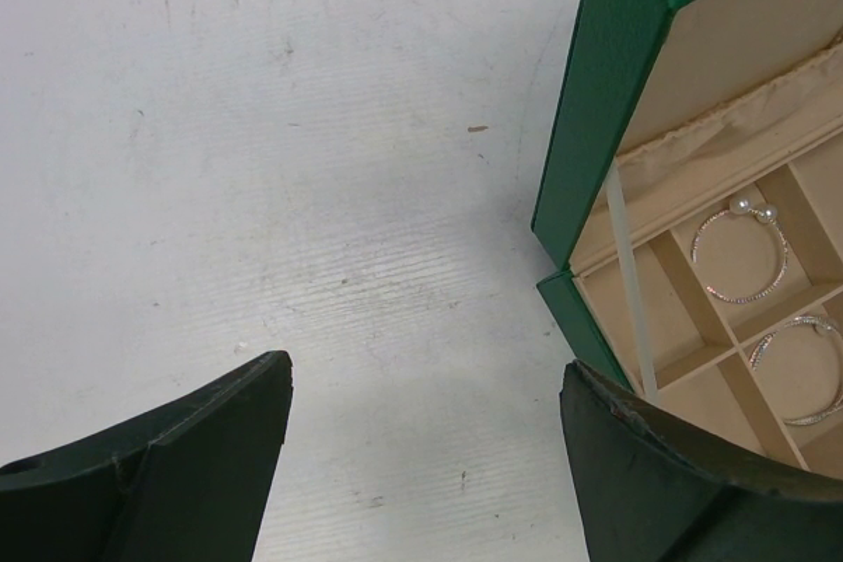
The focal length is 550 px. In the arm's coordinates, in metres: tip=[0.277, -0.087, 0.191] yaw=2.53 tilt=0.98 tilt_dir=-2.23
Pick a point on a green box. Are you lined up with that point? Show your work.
Green box: pixel (600, 104)
Going straight down, the gripper lands at: (416, 364)
Error right in the image ~ 0.051 m
Error up in the image ~ 0.079 m
Image right, in the arm's axes = (cos(yaw), sin(yaw)) = (cos(2.53), sin(2.53)) = (-0.819, 0.574)
Image up, in the arm's axes = (-sin(yaw), cos(yaw)) = (-0.574, -0.819)
Move = error right * image right + error up * image up = 0.051 * (-0.819, 0.574) + 0.079 * (-0.574, -0.819) = (-0.087, -0.035) m
Target = tip + move = (0.277, -0.087) + (-0.087, -0.035) = (0.190, -0.122) m
Length of the move = sqrt((-0.087)**2 + (-0.035)**2) = 0.094 m
Lined up (within 0.02 m)? 0.094 >= 0.02, so no
